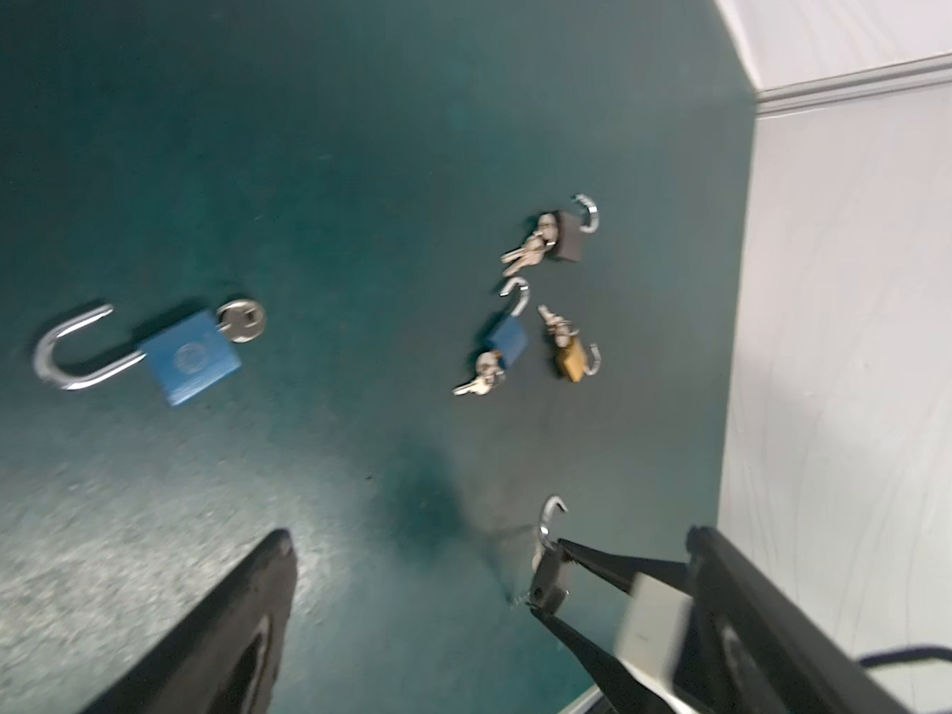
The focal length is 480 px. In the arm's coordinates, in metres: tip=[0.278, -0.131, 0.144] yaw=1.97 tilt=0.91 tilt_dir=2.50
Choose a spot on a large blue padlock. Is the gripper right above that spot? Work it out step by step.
Large blue padlock: at (190, 357)
Going straight down, the gripper lands at: (217, 414)
Error right in the image ≈ -0.011 m
Error up in the image ≈ 0.024 m
Image right, in the arm's axes = (cos(yaw), sin(yaw)) = (cos(1.97), sin(1.97)) = (-0.389, 0.921)
Image up, in the arm's axes = (-sin(yaw), cos(yaw)) = (-0.921, -0.389)
Move = error right · image right + error up · image up = -0.011 · (-0.389, 0.921) + 0.024 · (-0.921, -0.389) = (-0.018, -0.019) m
Target = tip + move = (0.278, -0.131) + (-0.018, -0.019) = (0.260, -0.150) m
Distance to move = √((-0.018)² + (-0.019)²) = 0.026 m
Lined up (within 0.02 m)? 0.026 ≥ 0.02, so no
